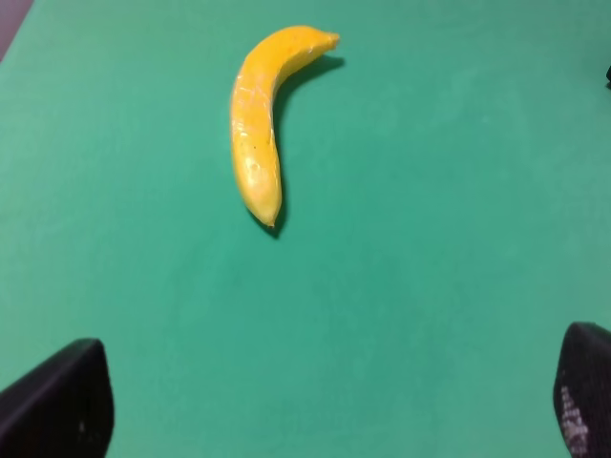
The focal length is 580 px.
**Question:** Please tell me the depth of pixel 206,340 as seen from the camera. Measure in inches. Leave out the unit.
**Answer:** 12.9

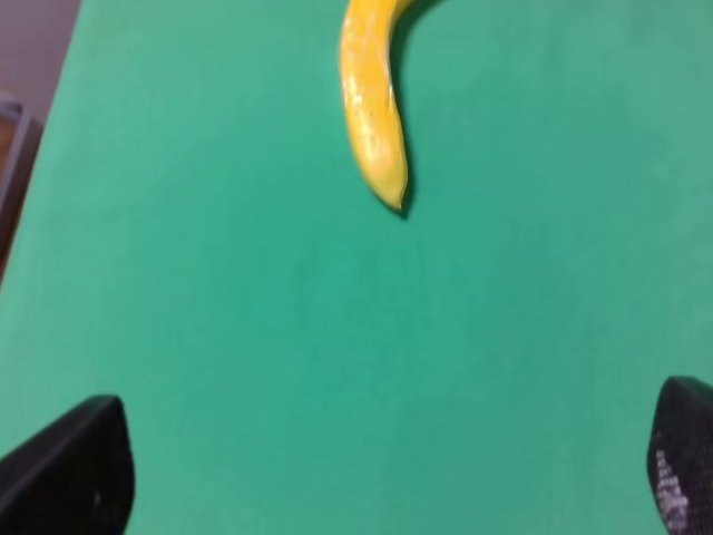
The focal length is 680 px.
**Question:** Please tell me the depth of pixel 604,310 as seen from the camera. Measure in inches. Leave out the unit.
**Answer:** 14.2

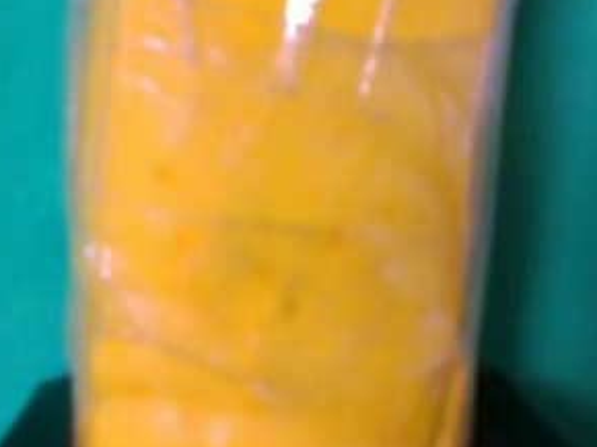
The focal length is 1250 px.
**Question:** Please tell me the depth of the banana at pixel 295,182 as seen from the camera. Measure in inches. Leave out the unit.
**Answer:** 3.6

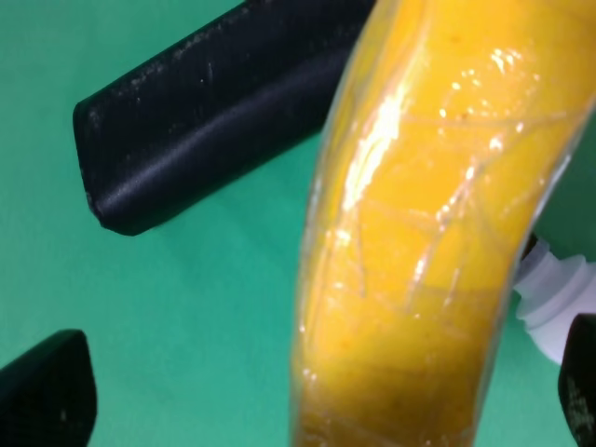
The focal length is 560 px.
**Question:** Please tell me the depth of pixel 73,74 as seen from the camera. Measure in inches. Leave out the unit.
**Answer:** 12.2

